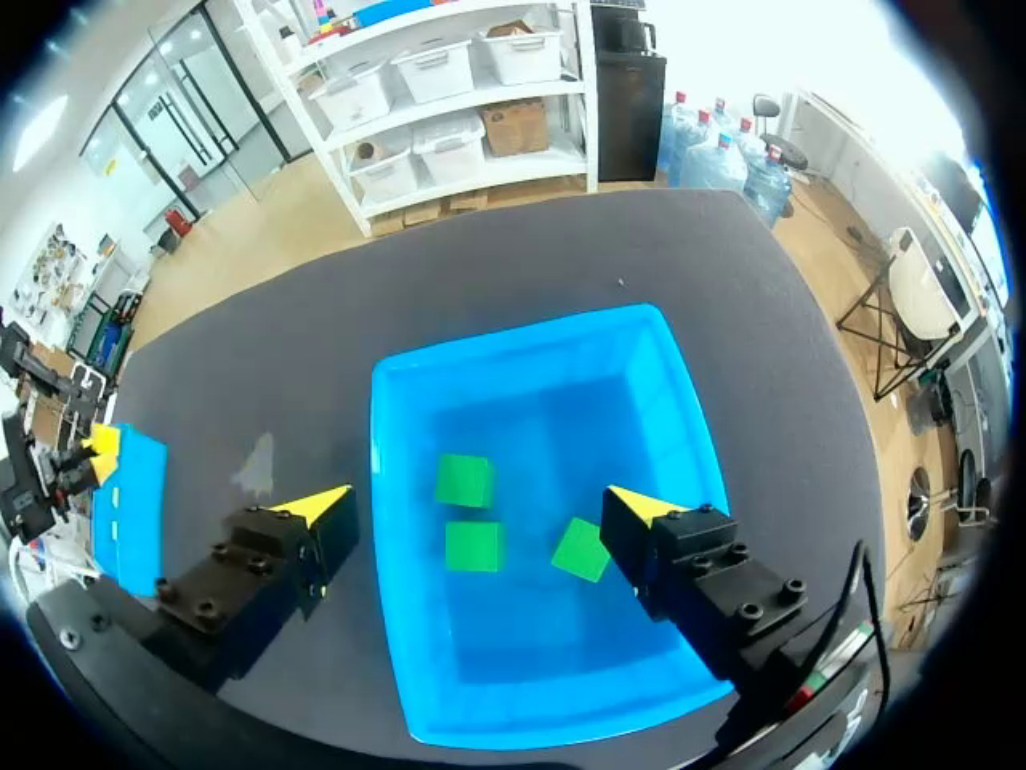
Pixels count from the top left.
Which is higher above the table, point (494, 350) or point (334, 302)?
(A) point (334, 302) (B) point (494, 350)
(B) point (494, 350)
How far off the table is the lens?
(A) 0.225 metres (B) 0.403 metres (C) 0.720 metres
(A) 0.225 metres
